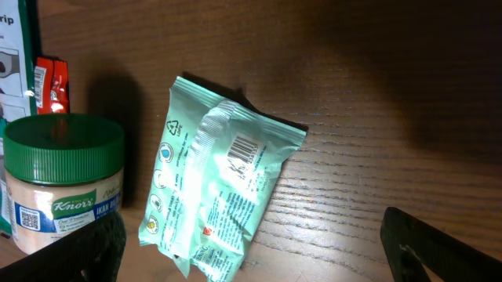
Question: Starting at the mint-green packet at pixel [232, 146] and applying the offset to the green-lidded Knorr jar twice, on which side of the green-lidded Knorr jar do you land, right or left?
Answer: left

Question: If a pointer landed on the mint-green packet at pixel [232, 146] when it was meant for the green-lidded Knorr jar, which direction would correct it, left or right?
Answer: left

